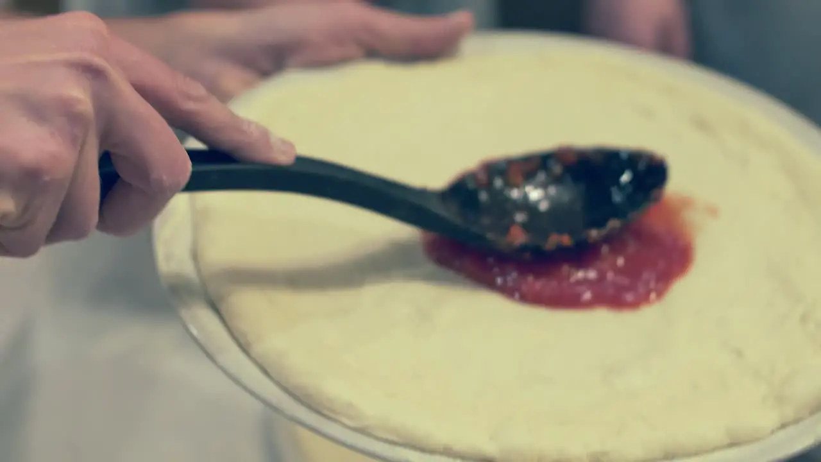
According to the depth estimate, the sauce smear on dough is 519 millimetres from the camera.
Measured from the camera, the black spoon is 531 millimetres away.
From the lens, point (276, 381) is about 466 millimetres away.
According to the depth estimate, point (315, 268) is 512 millimetres from the camera.
